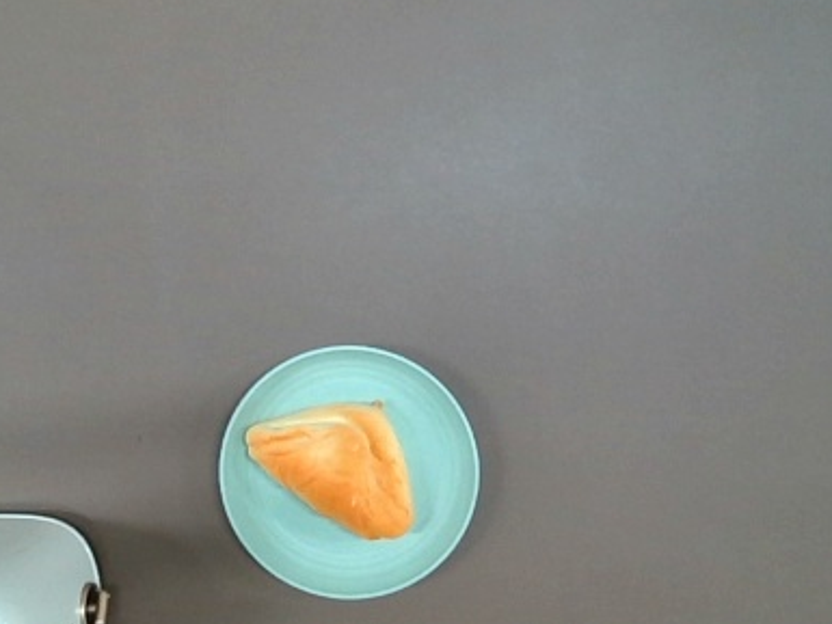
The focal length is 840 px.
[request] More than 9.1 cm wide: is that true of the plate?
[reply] Yep.
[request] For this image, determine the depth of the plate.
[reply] Maybe 66.3 cm.
